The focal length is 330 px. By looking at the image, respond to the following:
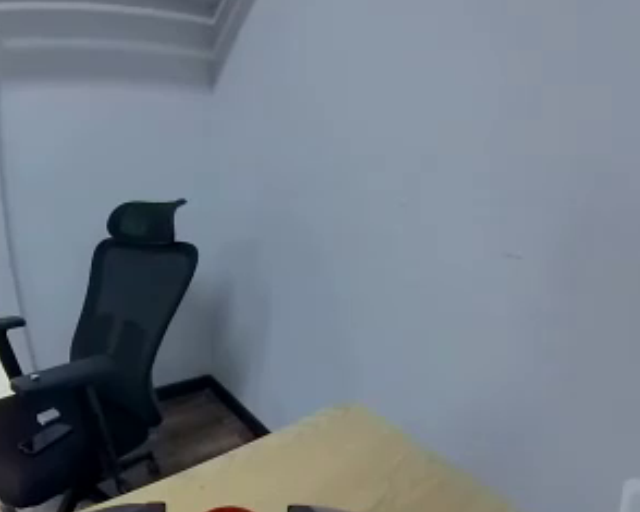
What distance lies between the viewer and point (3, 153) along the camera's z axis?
36.47 inches

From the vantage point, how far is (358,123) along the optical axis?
37.87 inches

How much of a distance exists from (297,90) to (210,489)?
3.816ft

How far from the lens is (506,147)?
27.44 inches

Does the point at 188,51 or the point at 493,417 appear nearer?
the point at 493,417

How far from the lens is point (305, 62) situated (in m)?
1.08

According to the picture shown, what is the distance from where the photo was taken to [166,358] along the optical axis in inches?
60.57

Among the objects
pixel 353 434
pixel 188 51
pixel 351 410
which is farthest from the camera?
pixel 188 51

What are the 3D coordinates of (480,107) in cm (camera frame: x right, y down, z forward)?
(35.1, -32.4, 72.8)

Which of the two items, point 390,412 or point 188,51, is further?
point 188,51

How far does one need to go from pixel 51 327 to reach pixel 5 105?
3.176ft

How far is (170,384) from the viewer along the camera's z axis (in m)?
1.58

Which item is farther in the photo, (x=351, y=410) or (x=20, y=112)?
(x=20, y=112)

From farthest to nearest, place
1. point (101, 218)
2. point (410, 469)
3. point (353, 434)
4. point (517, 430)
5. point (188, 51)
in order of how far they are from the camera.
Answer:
point (188, 51), point (101, 218), point (517, 430), point (353, 434), point (410, 469)

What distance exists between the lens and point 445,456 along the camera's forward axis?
30.26 inches

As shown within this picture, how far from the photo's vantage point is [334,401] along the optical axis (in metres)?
1.06

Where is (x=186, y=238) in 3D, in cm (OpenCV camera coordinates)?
(-63.5, -10.4, 153.2)

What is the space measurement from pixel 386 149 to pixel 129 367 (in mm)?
983

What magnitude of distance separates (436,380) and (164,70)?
1.58m

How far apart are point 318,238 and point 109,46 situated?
1.19 m

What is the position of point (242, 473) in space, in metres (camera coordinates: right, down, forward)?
(-0.088, 0.280, 0.359)

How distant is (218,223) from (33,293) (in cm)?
90.3

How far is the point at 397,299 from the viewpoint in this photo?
0.90 m
